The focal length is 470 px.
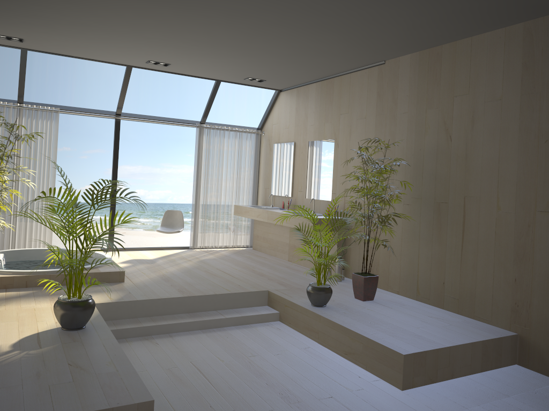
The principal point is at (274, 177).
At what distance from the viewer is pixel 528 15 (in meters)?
4.06

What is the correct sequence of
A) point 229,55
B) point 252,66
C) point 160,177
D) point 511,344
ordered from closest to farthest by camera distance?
point 511,344 → point 229,55 → point 252,66 → point 160,177

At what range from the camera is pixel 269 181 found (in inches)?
322

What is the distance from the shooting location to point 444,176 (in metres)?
4.92

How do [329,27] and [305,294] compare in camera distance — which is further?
[305,294]

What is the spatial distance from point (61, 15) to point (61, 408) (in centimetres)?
376

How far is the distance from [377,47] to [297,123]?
7.97ft

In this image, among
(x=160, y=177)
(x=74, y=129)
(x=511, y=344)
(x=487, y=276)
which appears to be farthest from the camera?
(x=160, y=177)

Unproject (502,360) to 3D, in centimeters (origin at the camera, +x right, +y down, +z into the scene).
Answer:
(194, 156, 403)

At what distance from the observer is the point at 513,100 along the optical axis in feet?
14.0

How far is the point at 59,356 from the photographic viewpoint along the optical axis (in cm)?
309

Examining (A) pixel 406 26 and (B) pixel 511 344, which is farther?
(A) pixel 406 26

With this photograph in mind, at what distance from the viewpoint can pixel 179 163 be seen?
58.8 feet

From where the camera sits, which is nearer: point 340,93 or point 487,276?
point 487,276

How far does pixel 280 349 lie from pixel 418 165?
248cm

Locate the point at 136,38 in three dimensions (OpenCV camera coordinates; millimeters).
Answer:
(-1559, -1577, 5381)

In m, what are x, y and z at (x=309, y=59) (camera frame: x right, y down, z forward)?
(0.43, -1.47, 5.89)

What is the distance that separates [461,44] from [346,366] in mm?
3315

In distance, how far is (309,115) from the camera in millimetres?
7186

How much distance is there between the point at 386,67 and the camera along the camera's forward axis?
227 inches

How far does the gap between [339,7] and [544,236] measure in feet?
8.55

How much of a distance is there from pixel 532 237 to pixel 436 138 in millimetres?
1425

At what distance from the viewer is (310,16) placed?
4372mm
